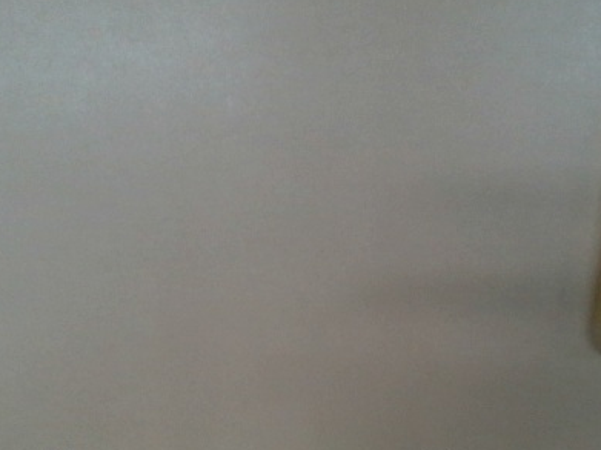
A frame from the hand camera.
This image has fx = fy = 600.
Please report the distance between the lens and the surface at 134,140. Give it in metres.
0.586 m
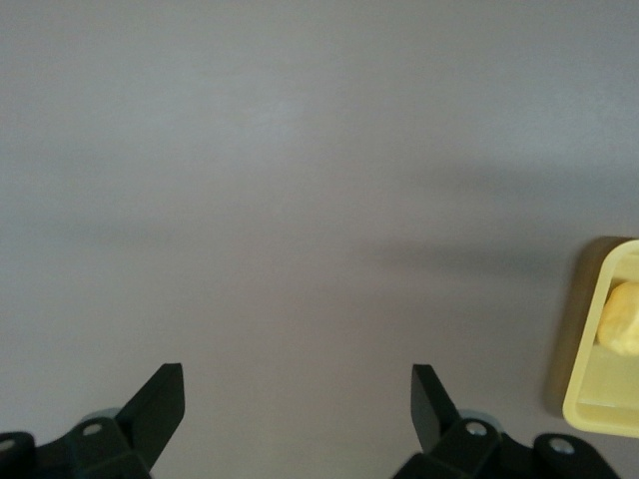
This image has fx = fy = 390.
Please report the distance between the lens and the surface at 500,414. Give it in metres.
0.514 m
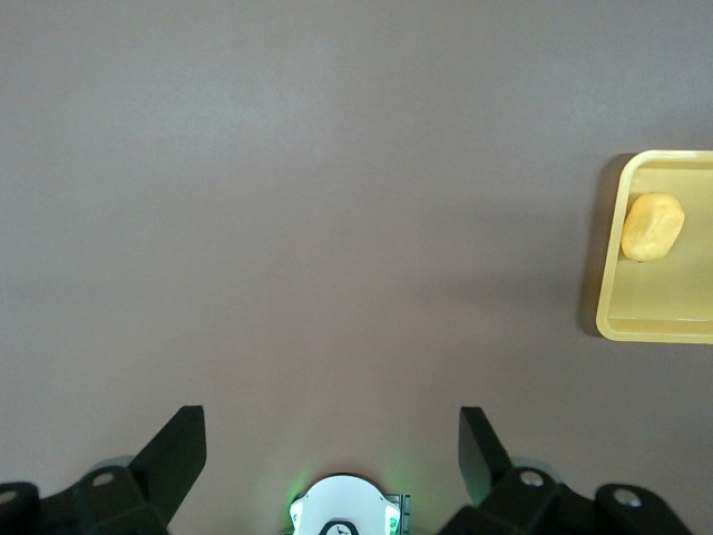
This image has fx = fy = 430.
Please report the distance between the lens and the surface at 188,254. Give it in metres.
0.614 m
